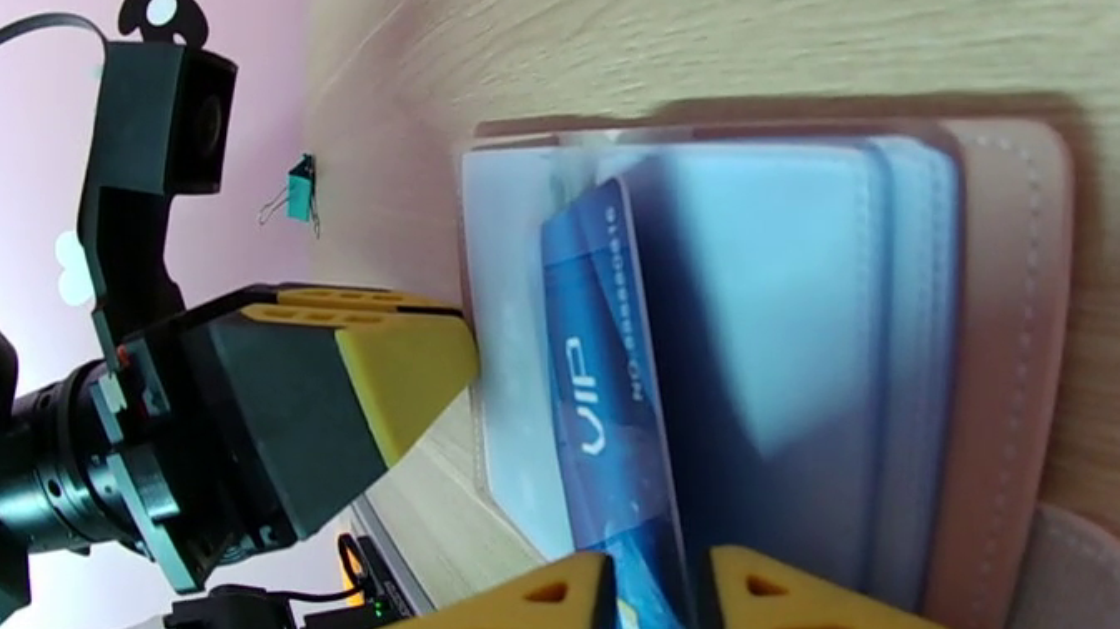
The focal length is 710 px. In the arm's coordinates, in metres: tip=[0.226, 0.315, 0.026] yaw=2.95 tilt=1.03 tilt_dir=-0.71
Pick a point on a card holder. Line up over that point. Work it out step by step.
Card holder: pixel (1002, 375)
Going straight down, the gripper lands at: (748, 545)
Offset right in the picture ≈ 0.038 m
Offset up in the picture ≈ 0.034 m
Picture right, in the arm's axes = (cos(yaw), sin(yaw)) = (cos(2.95), sin(2.95)) = (-0.982, 0.190)
Picture up, in the arm's axes = (-sin(yaw), cos(yaw)) = (-0.190, -0.982)
Move = offset right · picture right + offset up · picture up = 0.038 · (-0.982, 0.190) + 0.034 · (-0.190, -0.982) = (-0.044, -0.026) m
New position = tip + move = (0.226, 0.315) + (-0.044, -0.026) = (0.182, 0.289) m
Length of the move = √((-0.044)² + (-0.026)²) = 0.051 m
Lined up before the move (within 0.02 m)? 0.051 ≥ 0.02, so no
